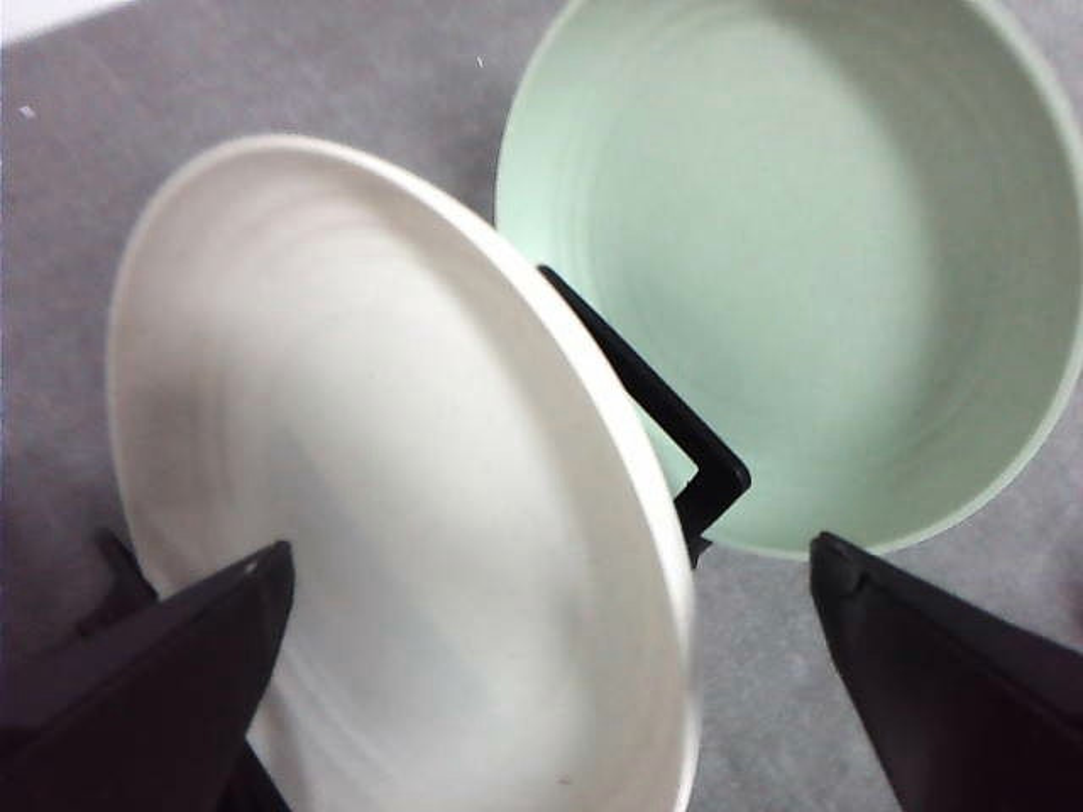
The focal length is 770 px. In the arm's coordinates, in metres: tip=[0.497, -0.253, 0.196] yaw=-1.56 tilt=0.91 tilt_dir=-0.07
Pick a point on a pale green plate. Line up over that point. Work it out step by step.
Pale green plate: pixel (814, 198)
Where the gripper would land: (535, 669)
Error right in the image ≈ 0.086 m
Error up in the image ≈ 0.142 m
Image right, in the arm's axes = (cos(yaw), sin(yaw)) = (cos(-1.56), sin(-1.56)) = (0.011, -1.000)
Image up, in the arm's axes = (-sin(yaw), cos(yaw)) = (1.000, 0.011)
Move = error right · image right + error up · image up = 0.086 · (0.011, -1.000) + 0.142 · (1.000, 0.011) = (0.143, -0.084) m
New position = tip + move = (0.497, -0.253) + (0.143, -0.084) = (0.640, -0.337) m
Length of the move = √(0.143² + (-0.084)²) = 0.166 m
Lined up already (within 0.02 m)? 0.166 ≥ 0.02, so no
